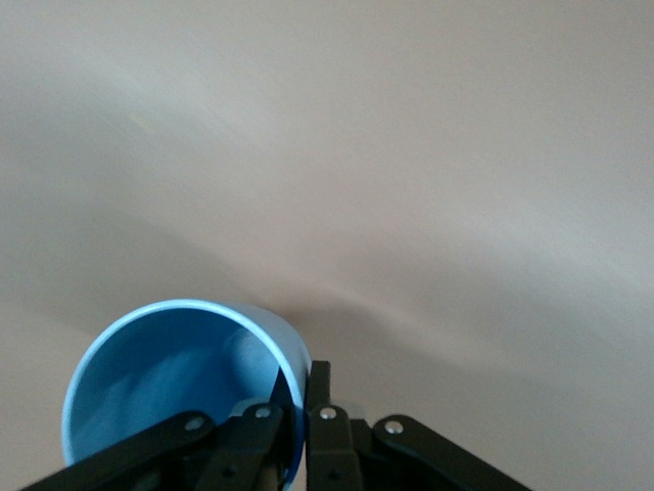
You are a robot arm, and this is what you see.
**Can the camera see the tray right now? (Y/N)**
N

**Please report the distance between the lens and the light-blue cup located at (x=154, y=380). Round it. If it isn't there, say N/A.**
16 centimeters

